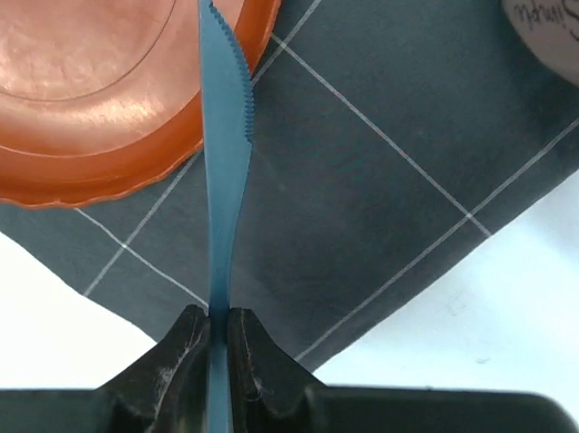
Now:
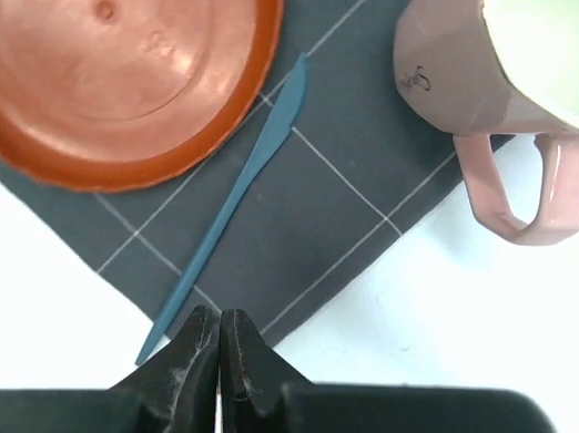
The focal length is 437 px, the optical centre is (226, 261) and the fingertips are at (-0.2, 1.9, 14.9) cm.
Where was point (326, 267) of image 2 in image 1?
[380, 282]
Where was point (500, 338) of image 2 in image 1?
out of view
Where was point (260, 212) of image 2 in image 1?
[284, 208]
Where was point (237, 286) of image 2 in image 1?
[266, 301]
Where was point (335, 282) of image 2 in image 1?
[392, 300]
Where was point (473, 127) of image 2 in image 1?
out of view
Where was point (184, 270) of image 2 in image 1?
[193, 286]
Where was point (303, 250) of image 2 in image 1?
[348, 259]
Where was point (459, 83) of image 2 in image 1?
out of view
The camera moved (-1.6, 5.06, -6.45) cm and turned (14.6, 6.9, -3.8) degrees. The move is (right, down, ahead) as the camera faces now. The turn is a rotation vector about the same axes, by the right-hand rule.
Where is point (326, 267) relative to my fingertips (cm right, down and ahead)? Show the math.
Match in image 1: (380, 282)
Lens distortion: small
Without the rotation = (380, 282) rotated by (-14.6, -6.9, 3.8) degrees = (323, 404)
Disparity in y = 404 - 267 = 137 px
Pixels from centre = 404 - 261 = 143 px
Depth = (focal length * move down - pixels from centre * move ahead) / disparity = (437 * 5.06 - 143 * (-6.45)) / 137 = (2211.22 - (-922.35)) / 137 = 3133.57 / 137 = 22.9 cm
Right of the camera = (x - centre x) * depth / focal length = (326 - 226) * 22.9 / 437 = 5.2 cm
Down from the camera = (y - centre y) * depth / focal length = (267 - 261) * 22.9 / 437 = 0.3 cm
Offset = (right, down, depth) - fingertips = (5.2, 0.3, 22.9) - (-0.2, 1.9, 14.9) = (5.4, -1.6, 8.0) cm
Between the fingers? no
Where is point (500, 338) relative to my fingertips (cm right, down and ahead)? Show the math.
Match in image 1: out of view, so can't triangulate
Depth ≈ 24.6 cm
Right of the camera ≈ 15.6 cm
Down from the camera ≈ 4.4 cm
Offset = (right, down, depth) - fingertips = (15.6, 4.4, 24.6) - (-0.2, 1.9, 14.9) = (15.8, 2.5, 9.7) cm
Between the fingers? no
